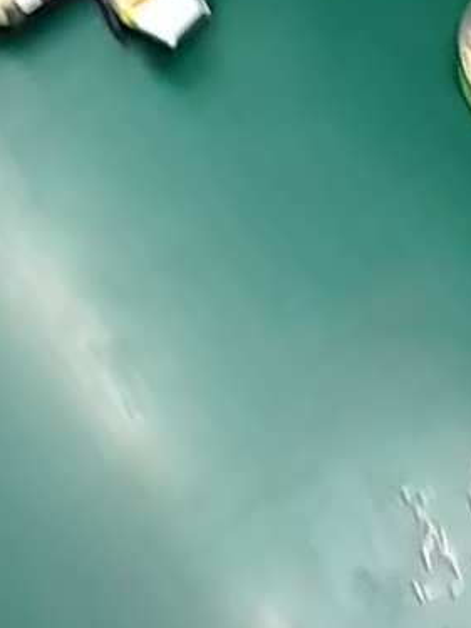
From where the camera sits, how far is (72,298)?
283 millimetres

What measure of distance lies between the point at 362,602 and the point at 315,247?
0.104 m

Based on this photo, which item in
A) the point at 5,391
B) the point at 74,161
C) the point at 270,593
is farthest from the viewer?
the point at 74,161

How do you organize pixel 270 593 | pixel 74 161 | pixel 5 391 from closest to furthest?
pixel 270 593, pixel 5 391, pixel 74 161

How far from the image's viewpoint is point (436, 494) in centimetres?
25.0

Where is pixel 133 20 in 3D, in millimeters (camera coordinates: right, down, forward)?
(-32, -91, 304)

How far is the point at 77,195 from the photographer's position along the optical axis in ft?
0.977

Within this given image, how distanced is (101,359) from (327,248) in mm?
74

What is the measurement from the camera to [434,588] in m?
0.241

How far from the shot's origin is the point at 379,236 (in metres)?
0.286

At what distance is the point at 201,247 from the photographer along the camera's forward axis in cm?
28.8

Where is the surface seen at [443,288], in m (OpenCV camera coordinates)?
(0.061, -0.007, 0.279)

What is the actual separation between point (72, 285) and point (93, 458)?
5.3 cm

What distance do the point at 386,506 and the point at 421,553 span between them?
1.5 cm

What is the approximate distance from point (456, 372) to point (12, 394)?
126 millimetres

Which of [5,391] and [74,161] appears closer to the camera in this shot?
[5,391]

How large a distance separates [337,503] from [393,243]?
0.267ft

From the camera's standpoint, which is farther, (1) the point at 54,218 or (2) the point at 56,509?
(1) the point at 54,218

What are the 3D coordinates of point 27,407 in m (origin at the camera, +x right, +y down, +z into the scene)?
(-0.059, 0.027, 0.271)

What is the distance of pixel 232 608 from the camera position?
9.61 inches

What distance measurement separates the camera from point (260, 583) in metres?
0.246

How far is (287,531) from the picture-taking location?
0.824 feet
